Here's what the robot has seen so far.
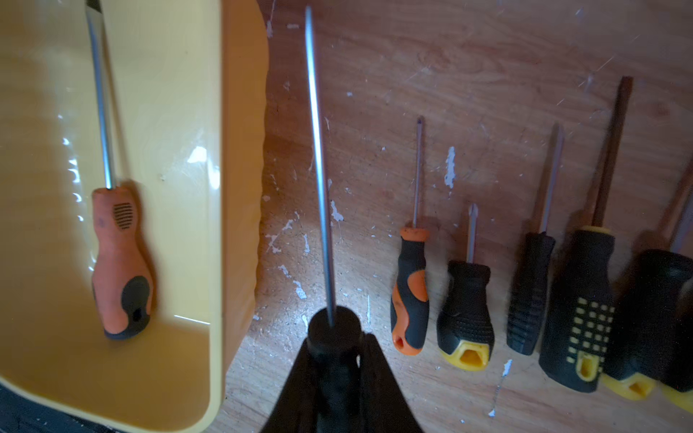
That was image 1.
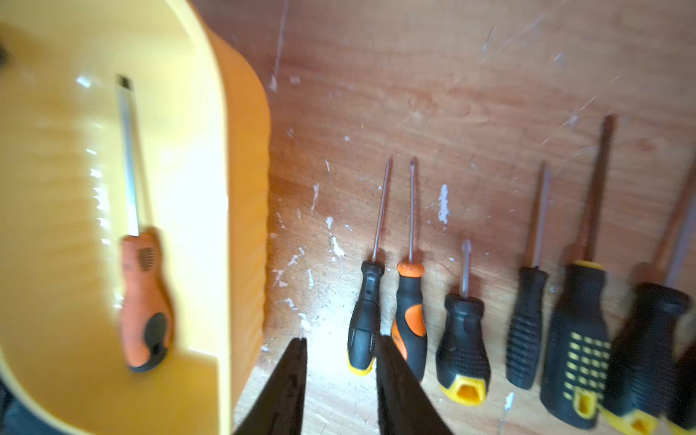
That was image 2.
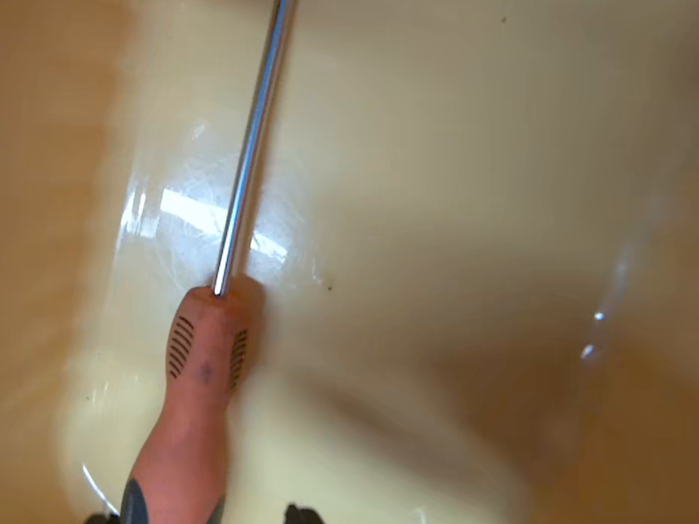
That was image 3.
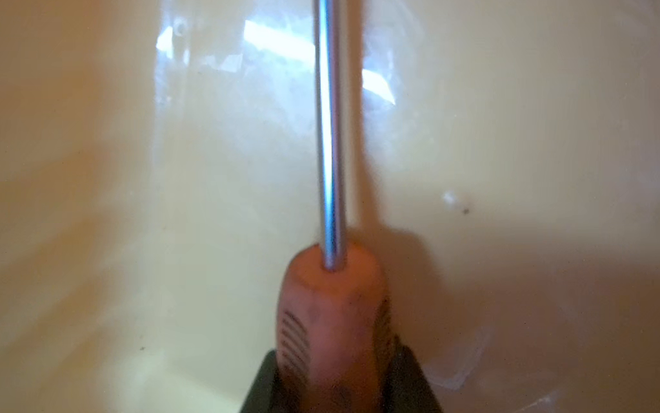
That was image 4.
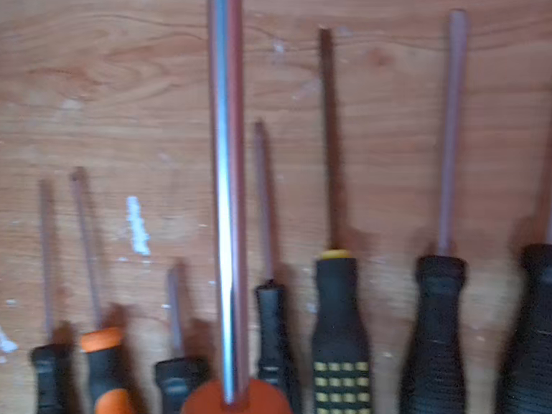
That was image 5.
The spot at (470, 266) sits 8 in from the camera.
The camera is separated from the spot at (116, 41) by 10 in.
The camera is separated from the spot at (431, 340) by 8 in.
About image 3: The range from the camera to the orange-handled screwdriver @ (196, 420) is 5 in.
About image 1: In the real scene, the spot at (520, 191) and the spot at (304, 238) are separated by 6 in, point to point.
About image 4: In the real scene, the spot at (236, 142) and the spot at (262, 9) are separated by 1 in, point to point.
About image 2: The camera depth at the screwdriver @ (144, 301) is 7 in.
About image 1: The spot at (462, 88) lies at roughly 7 in from the camera.
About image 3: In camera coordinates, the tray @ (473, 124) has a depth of 5 in.
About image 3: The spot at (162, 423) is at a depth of 5 in.
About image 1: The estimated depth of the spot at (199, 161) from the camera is 6 in.
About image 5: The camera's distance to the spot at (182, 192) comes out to 9 in.
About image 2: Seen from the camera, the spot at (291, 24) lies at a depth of 8 in.
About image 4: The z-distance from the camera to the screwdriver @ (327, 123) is 3 in.
